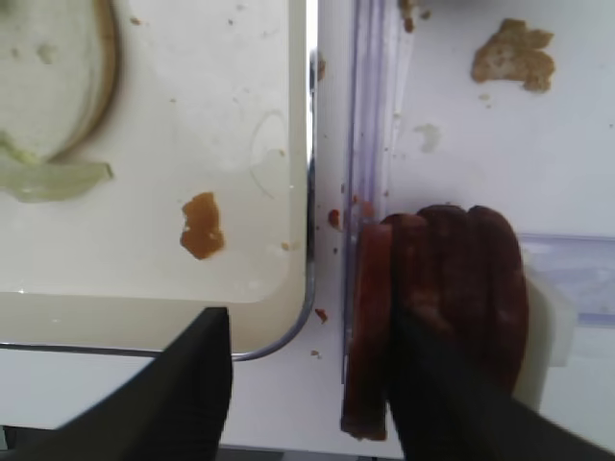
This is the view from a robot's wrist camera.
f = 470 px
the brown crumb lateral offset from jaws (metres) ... 0.040 left
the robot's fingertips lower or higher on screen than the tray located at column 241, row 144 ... lower
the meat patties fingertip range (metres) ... 0.040
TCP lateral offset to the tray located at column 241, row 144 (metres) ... 0.024 left
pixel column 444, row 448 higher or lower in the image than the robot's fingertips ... lower
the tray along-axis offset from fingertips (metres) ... 0.062
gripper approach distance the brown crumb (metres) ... 0.060
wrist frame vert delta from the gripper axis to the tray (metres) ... 0.030 up
